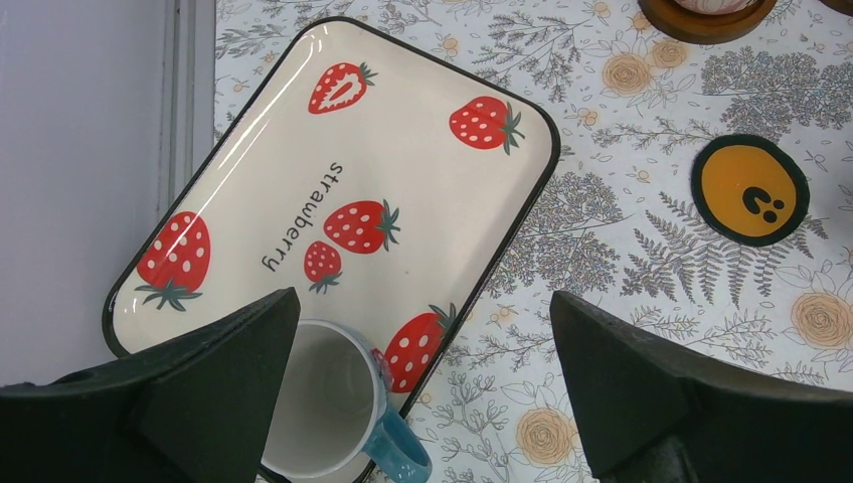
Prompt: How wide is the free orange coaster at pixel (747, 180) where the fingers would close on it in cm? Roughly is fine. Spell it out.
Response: Nine centimetres

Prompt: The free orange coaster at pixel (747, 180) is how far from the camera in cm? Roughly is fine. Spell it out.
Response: Thirty-three centimetres

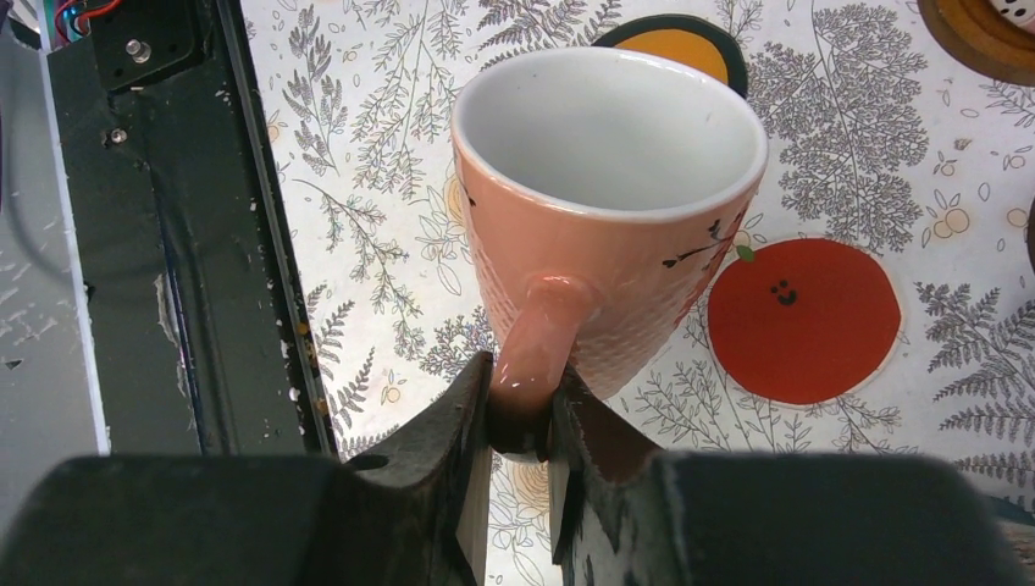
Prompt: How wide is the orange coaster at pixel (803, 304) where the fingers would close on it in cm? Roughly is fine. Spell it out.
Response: Nine centimetres

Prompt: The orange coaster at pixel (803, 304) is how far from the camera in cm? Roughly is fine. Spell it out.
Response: Twenty-five centimetres

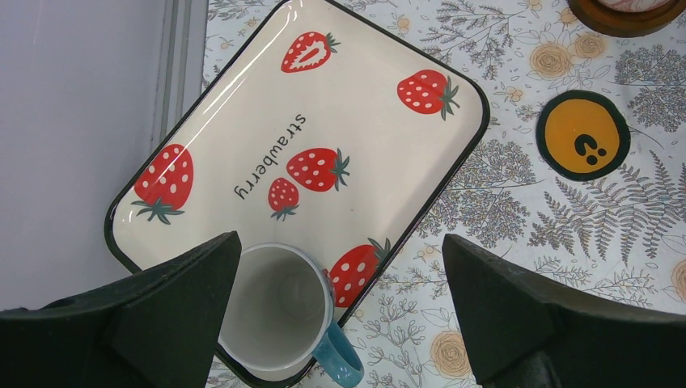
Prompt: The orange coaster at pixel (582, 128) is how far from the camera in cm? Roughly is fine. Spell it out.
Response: Thirty-three centimetres

